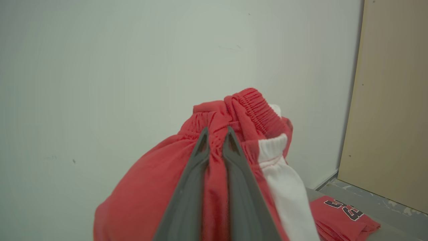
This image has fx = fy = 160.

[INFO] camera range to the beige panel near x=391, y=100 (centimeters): 88.0
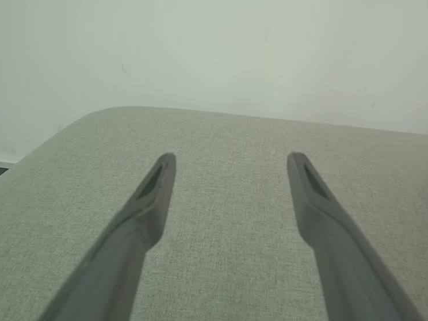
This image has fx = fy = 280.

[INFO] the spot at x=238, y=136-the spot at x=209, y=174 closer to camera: spot at x=209, y=174
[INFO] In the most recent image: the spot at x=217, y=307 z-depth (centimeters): 20.9
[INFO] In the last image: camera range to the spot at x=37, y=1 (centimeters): 62.3
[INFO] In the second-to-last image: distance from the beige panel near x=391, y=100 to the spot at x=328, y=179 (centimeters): 60.0
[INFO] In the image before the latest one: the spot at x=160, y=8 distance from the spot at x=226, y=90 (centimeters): 28.3
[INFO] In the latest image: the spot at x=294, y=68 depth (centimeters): 61.3
